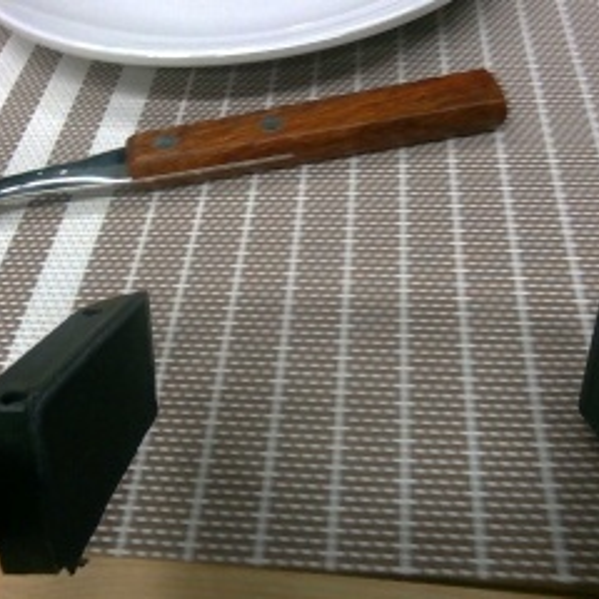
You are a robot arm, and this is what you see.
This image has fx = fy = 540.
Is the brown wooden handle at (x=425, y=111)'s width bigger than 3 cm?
no
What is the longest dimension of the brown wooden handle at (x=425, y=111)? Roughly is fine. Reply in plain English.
The true length of the brown wooden handle at (x=425, y=111), not its pixel size, is 10 cm.
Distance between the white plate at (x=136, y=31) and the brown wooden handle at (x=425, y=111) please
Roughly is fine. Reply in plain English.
Measured in 3D, the distance from the white plate at (x=136, y=31) to the brown wooden handle at (x=425, y=111) is 9 cm.
